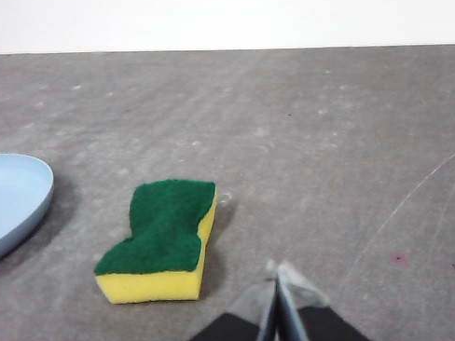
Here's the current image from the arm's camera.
How far must the fingertips go to be at the plate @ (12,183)?
(A) 395 mm
(B) 246 mm
(C) 153 mm
A
How far must the fingertips go to be at the sponge?
(A) 34 mm
(B) 57 mm
(C) 158 mm
(D) 95 mm
C
